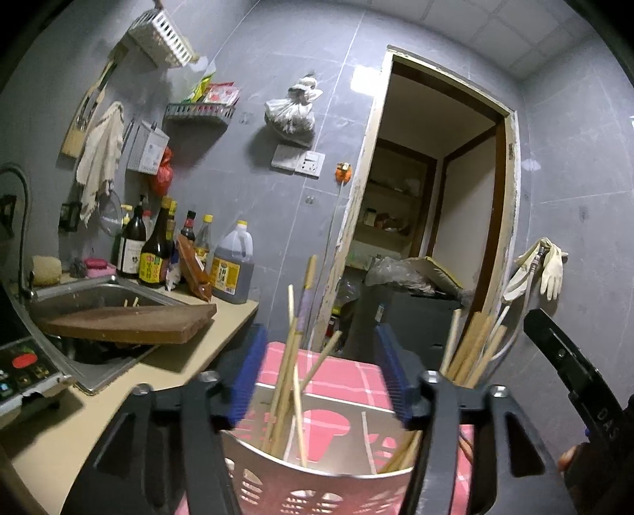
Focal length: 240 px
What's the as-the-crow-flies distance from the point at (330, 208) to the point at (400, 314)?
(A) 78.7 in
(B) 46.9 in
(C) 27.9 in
(C)

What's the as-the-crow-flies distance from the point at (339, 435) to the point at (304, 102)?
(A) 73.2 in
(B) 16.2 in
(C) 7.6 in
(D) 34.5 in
(D)

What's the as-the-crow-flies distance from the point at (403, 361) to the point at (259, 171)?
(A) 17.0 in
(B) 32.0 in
(B)

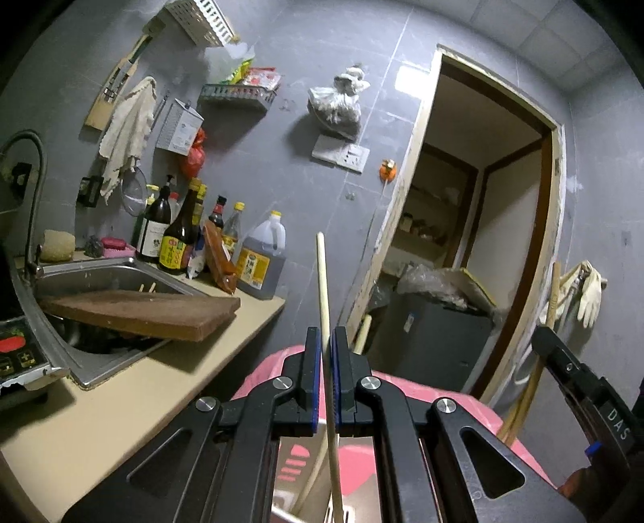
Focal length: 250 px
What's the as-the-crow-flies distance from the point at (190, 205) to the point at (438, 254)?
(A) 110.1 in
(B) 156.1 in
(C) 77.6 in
(C)

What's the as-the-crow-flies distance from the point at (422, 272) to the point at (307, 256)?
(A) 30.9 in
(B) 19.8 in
(A)

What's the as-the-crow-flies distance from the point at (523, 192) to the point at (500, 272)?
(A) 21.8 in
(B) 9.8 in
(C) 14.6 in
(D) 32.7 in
(A)

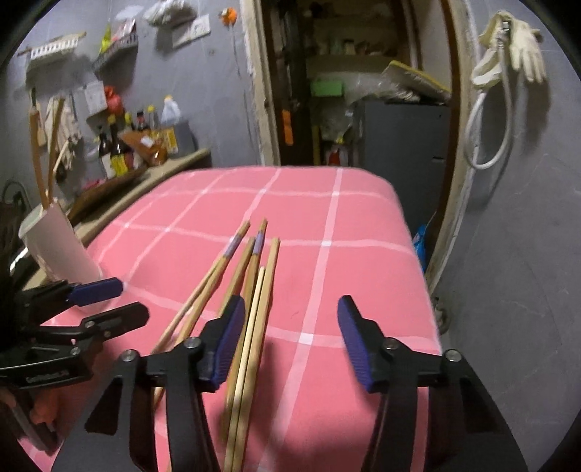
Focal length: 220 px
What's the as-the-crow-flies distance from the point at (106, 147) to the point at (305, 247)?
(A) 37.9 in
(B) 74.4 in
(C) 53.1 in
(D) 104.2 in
(A)

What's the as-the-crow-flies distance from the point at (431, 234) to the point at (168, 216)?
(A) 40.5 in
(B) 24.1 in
(A)

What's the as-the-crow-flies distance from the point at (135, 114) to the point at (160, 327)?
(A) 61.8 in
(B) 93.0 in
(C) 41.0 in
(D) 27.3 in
(C)

